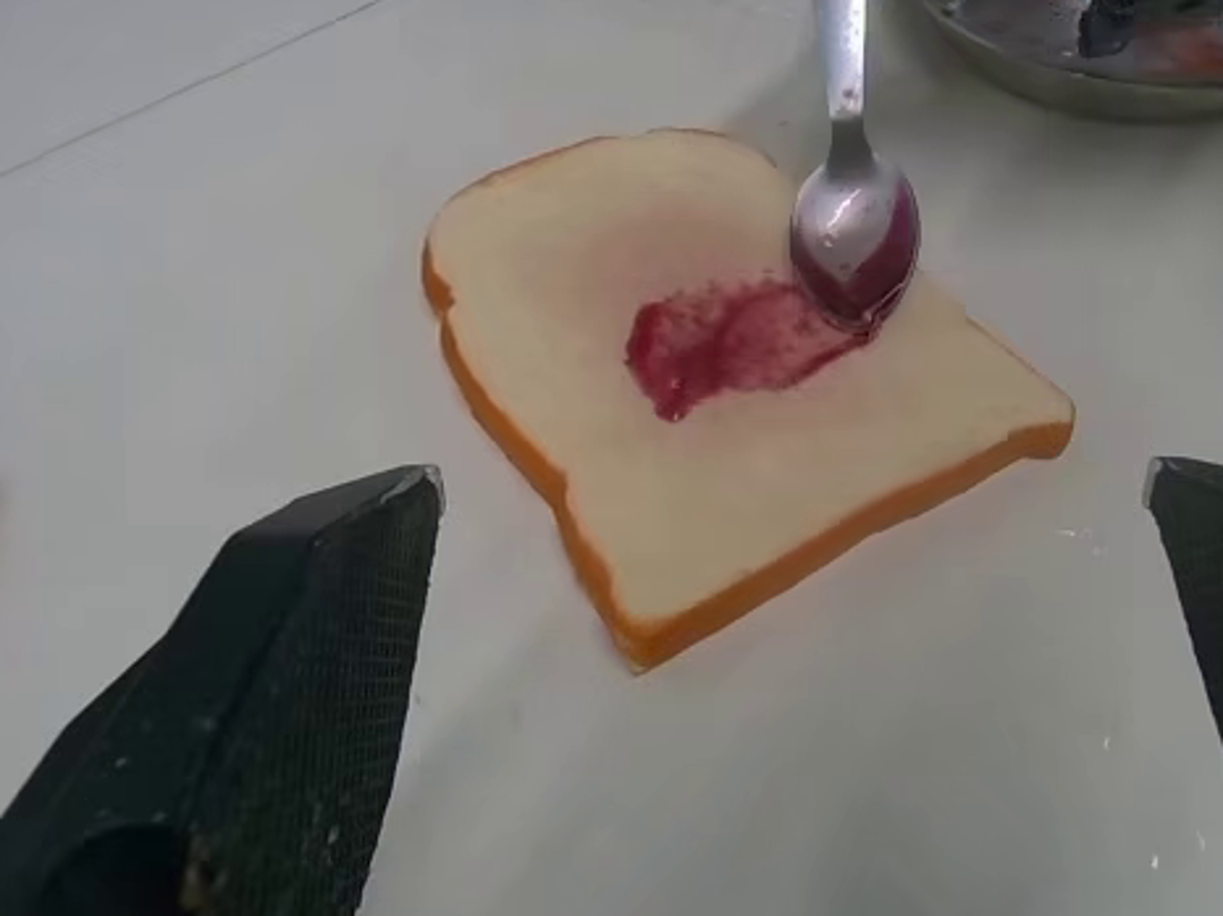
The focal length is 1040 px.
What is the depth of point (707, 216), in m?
0.254
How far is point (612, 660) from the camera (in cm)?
18.6
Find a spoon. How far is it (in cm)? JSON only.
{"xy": [856, 208], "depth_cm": 22.2}
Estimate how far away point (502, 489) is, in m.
0.211
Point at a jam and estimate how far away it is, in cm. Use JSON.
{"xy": [699, 345], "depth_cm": 22.5}
